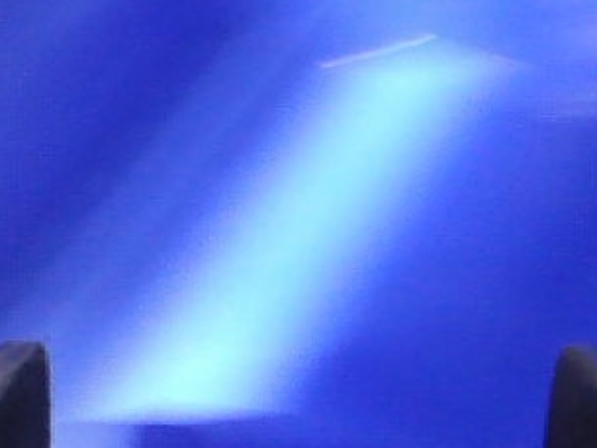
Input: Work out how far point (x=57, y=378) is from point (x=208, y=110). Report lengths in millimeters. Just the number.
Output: 150
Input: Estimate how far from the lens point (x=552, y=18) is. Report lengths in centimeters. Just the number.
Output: 37.6
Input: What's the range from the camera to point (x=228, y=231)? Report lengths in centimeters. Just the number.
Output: 41.9
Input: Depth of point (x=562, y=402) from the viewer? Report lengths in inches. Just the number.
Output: 5.0
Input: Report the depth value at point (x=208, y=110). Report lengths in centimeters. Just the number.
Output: 46.4
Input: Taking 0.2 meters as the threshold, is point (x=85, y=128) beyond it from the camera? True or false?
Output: true
